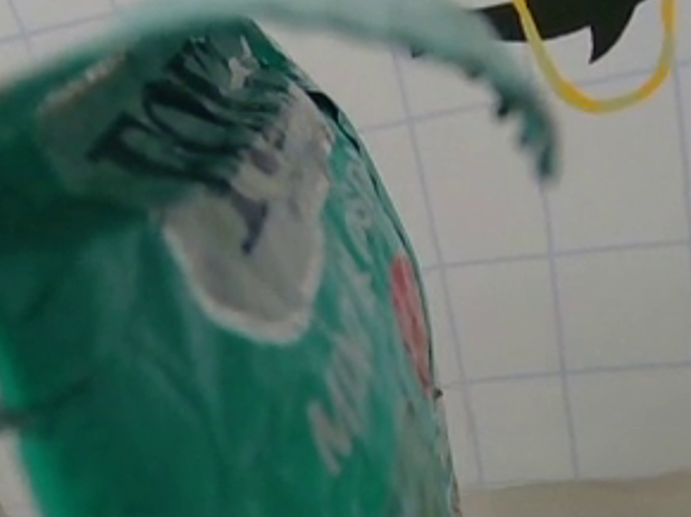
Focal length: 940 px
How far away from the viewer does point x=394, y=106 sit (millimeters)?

That's 502 mm.

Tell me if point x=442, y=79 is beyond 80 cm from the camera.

no

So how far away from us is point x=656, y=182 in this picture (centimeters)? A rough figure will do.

48 cm.

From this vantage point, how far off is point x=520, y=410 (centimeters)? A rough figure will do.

Around 56 cm.

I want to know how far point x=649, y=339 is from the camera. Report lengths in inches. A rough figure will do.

It's roughly 21 in from the lens.

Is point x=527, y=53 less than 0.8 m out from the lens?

yes

